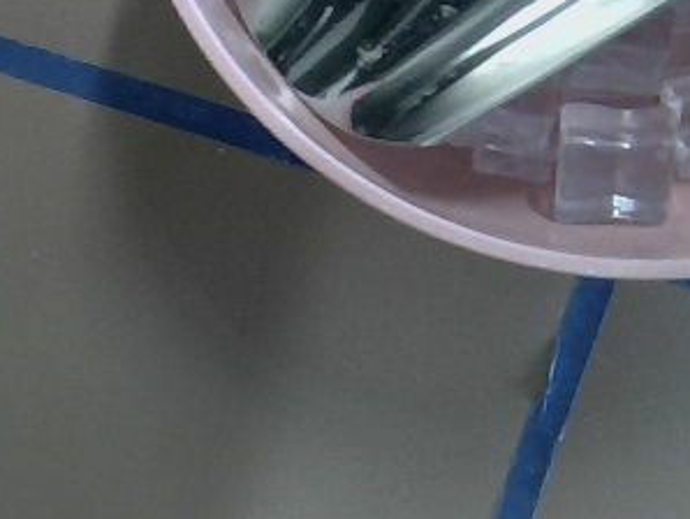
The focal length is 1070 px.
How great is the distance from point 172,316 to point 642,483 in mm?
138

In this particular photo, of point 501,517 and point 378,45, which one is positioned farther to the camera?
point 501,517

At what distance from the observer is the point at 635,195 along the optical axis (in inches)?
10.06

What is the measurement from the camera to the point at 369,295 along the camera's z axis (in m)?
0.30

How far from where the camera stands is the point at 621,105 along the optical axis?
25.7 centimetres

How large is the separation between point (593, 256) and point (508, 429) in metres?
0.10

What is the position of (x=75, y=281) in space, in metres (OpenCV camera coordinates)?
(-0.077, 0.006, 0.300)

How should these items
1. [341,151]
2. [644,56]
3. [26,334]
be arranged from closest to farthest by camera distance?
1. [341,151]
2. [644,56]
3. [26,334]

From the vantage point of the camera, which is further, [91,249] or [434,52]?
[91,249]

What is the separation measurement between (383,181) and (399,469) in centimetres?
10.7

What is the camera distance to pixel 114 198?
30.1 cm

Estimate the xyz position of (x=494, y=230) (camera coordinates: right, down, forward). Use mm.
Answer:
(29, -6, 221)

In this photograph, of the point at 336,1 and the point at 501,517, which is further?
the point at 501,517

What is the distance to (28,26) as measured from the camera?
11.84 inches

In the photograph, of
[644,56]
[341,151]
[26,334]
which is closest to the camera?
[341,151]

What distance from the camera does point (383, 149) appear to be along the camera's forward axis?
0.811 ft

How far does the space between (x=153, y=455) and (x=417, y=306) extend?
0.09m

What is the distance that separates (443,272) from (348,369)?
0.123 ft

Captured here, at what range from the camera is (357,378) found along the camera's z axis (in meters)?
0.30

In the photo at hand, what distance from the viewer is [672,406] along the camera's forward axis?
30.6cm

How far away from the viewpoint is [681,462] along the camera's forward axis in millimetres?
306

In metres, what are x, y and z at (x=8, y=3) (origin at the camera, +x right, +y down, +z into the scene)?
(-0.096, -0.073, 0.301)
